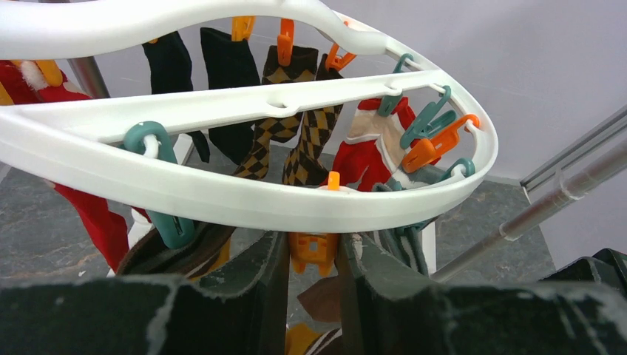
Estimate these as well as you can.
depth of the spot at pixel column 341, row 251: 11cm
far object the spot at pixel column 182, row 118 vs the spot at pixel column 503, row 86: The spot at pixel column 503, row 86
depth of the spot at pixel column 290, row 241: 13cm
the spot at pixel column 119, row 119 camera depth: 11cm
